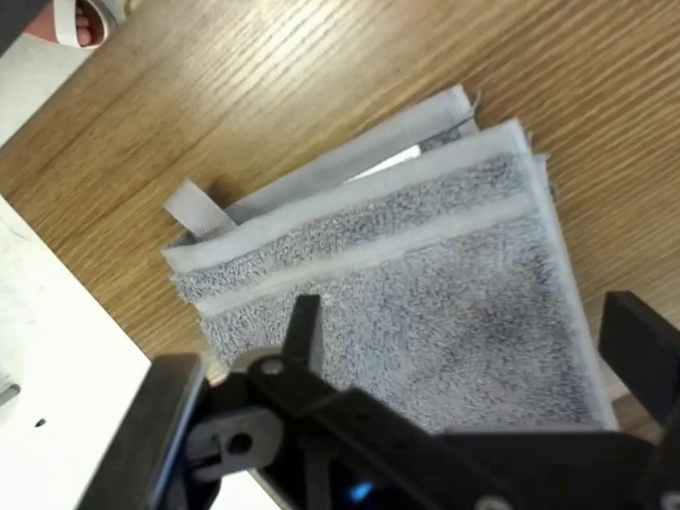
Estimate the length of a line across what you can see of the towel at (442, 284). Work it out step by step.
Actual size ≈ 19.6 cm
Edge pixels: (212, 349), (566, 250)
Size in the image = √((566 - 212)² + (349 - 250)²) = 368 px
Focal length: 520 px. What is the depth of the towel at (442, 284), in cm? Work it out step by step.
Distance = focal length × actual size / size in the image = 520 × 19.6 / 368 = 27.7 cm
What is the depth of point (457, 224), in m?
0.251
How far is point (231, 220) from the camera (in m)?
0.268
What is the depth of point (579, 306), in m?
0.259
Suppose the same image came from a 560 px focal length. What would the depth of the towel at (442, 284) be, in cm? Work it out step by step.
Distance = focal length × actual size / size in the image = 560 × 19.6 / 368 = 29.8 cm
